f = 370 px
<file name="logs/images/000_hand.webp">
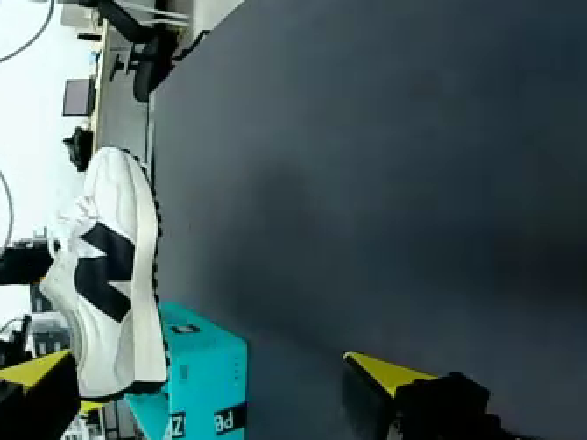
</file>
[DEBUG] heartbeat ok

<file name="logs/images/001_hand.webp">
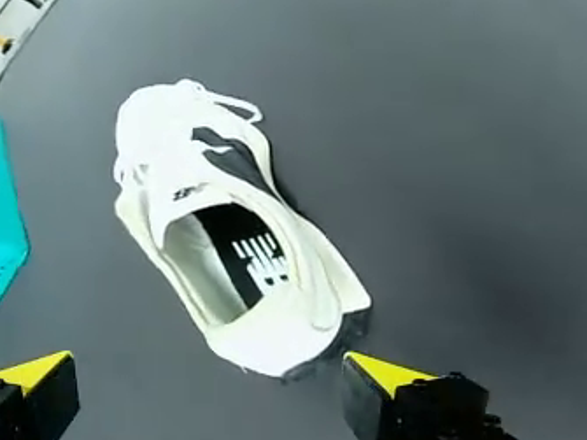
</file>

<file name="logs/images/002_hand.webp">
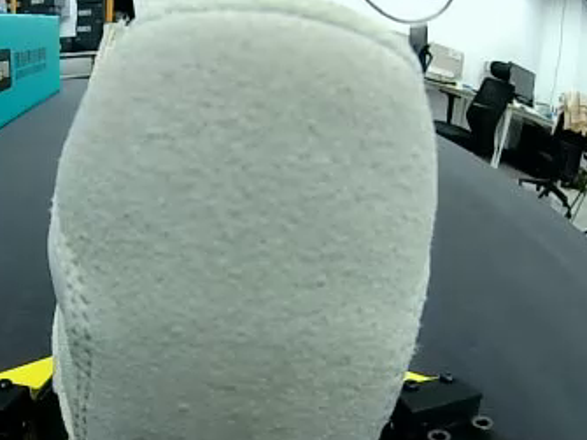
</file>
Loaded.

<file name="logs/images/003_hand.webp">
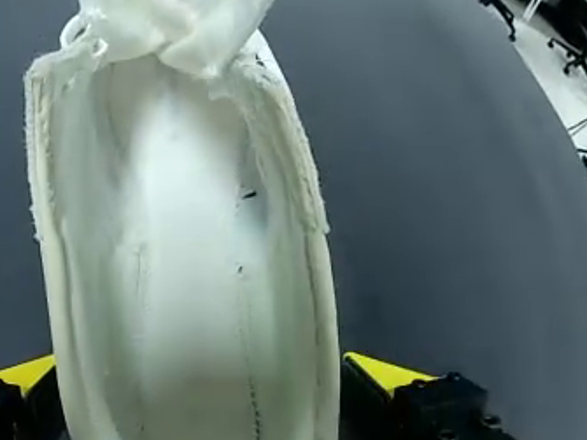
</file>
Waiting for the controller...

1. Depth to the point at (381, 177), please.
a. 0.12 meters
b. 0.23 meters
b
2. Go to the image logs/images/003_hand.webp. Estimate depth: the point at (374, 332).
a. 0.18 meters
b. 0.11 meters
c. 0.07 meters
a
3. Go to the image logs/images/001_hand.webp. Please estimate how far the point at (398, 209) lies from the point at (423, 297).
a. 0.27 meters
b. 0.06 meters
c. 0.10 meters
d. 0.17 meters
b
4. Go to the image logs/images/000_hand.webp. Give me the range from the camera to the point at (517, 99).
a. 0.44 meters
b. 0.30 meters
b
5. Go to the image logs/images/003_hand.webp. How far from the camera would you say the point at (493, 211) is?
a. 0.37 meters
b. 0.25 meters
b
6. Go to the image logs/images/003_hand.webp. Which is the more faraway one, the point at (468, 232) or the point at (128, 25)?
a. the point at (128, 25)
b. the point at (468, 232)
b
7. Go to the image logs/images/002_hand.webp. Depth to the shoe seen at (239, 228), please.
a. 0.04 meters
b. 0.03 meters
a
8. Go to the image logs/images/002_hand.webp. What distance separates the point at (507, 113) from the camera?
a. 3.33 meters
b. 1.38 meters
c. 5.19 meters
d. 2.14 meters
a
